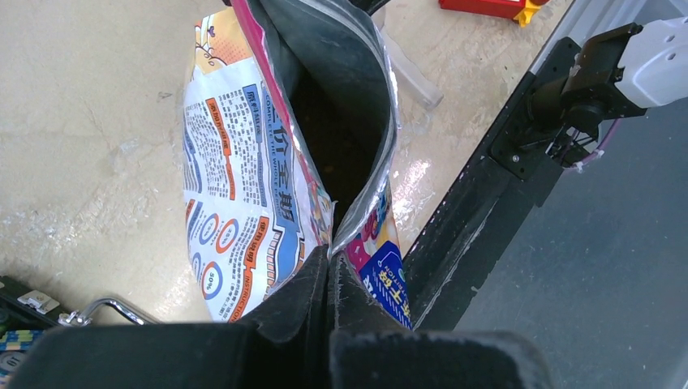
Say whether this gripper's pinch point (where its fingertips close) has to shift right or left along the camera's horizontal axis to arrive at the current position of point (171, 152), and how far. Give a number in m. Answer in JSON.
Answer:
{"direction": "left", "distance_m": 0.194}

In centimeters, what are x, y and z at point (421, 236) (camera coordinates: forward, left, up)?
(45.5, -9.4, -5.0)

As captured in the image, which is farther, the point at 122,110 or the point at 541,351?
the point at 541,351

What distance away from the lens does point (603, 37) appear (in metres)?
0.353

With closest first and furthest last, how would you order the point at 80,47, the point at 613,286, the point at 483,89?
1. the point at 80,47
2. the point at 483,89
3. the point at 613,286

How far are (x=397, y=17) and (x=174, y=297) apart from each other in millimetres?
435

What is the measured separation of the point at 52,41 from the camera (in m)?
0.365

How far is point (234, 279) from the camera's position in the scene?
21.1 cm

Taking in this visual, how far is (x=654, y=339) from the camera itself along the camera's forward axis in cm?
53.3

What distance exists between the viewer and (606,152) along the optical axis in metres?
0.501

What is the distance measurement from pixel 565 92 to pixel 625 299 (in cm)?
35.3

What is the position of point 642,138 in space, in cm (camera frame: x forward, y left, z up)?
(51.3, -43.6, 8.7)

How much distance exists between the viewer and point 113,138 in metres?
0.381

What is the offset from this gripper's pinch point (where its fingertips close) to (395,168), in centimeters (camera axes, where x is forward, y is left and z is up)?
(29.8, -6.7, 6.1)

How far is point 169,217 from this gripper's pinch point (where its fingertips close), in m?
0.317

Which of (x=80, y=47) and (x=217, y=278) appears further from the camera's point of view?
(x=80, y=47)

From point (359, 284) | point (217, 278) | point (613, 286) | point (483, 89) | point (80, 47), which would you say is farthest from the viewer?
point (613, 286)

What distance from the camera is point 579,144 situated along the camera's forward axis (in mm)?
477

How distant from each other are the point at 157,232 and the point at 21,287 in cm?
13.8

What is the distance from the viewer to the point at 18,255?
368 millimetres

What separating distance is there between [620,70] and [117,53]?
51.3 centimetres

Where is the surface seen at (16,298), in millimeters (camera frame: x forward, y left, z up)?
(339, 327, -99)

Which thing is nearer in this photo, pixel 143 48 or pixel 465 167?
pixel 143 48

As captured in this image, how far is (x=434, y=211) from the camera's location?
459 mm

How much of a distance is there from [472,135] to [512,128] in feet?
0.176

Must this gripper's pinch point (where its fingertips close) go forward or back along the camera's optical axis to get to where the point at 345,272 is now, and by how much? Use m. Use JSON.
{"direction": "back", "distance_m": 0.035}

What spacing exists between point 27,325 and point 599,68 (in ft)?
2.041
